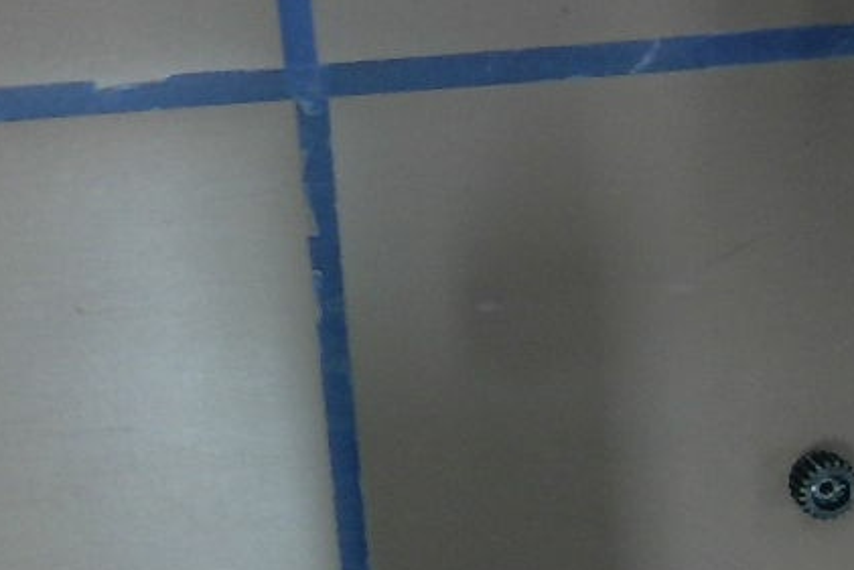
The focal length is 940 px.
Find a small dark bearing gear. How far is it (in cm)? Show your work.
Location: (824, 479)
Edge pixels: (800, 459), (849, 508)
Span in the image = √((849 - 800)² + (508 - 459)²) = 69 px
Actual span ≈ 2.4 cm
Distance = focal length × actual span / span in the image = 940 × 2.4 / 69 = 32.7 cm
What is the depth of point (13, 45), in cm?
28.1
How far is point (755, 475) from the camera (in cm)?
32.3
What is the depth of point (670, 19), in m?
0.29
